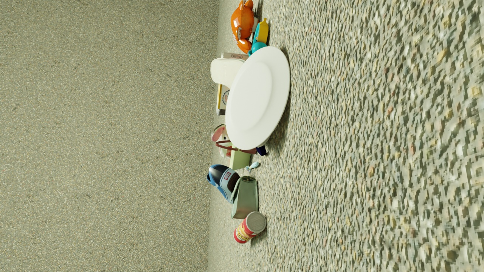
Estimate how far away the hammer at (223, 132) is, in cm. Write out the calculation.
Edge pixels: (217, 101), (225, 156)
Real size across the view ≈ 21.3 cm
Apparent size = √((225 − 217)² + (156 − 101)²) = 56 px
Focal length ≈ 350 px
Distance = focal length × real size ÷ apparent size = 350 × 21.3 ÷ 56 = 133.1 cm
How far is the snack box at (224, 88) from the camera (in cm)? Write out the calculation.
Edge pixels: (242, 53), (217, 111)
Real size across the view ≈ 23.0 cm
Apparent size = √((242 − 217)² + (111 − 53)²) = 63 px
Distance = focal length × real size ÷ apparent size = 350 × 23.0 ÷ 63 = 127.8 cm
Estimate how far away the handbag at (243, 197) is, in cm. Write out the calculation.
Edge pixels: (243, 176), (243, 219)
Real size across the view ≈ 12.3 cm
Apparent size = 219 − 176 = 43 px
Distance = focal length × real size ÷ apparent size = 350 × 12.3 ÷ 43 = 100.1 cm
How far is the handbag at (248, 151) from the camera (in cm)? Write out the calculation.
Edge pixels: (216, 141), (256, 152)
Real size across the view ≈ 12.1 cm
Apparent size = √((256 − 216)² + (152 − 141)²) = 41 px
Distance = focal length × real size ÷ apparent size = 350 × 12.1 ÷ 41 = 103.3 cm
